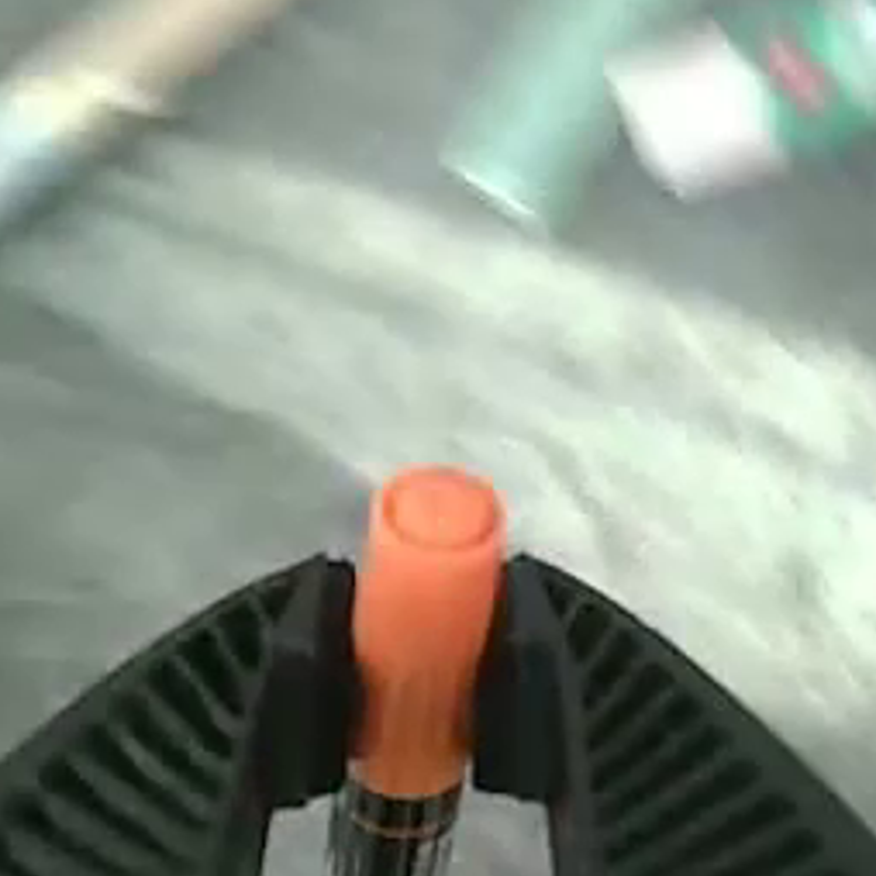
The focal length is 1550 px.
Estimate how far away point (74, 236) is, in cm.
29.6
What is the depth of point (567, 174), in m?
0.285
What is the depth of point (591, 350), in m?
0.280
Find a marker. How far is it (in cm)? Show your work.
Location: (419, 632)
Edges: (331, 815), (449, 837)
Span in the image = sqrt((449 - 331)**2 + (837 - 815)**2) = 120 px
Actual span ~ 1.0 cm
Depth = focal length * actual span / span in the image = 1550 * 1.0 / 120 = 12.9 cm
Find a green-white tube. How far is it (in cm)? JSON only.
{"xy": [874, 50], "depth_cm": 26.1}
